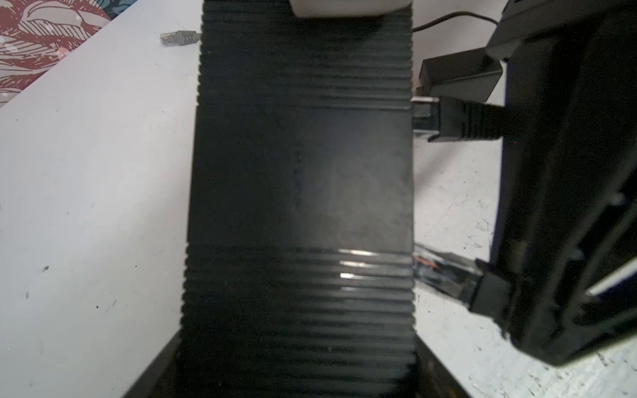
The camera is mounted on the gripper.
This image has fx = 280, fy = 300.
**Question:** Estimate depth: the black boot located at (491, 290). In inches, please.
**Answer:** 3.5 inches

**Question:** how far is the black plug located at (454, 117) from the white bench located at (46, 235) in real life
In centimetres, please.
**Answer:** 35.6 centimetres

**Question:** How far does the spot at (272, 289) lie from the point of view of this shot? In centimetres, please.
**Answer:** 8.1 centimetres

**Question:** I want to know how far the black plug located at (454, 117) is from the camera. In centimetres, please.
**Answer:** 9.4 centimetres

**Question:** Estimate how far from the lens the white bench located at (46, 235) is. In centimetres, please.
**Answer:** 25.7 centimetres

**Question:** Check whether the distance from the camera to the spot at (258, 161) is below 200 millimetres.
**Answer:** Yes

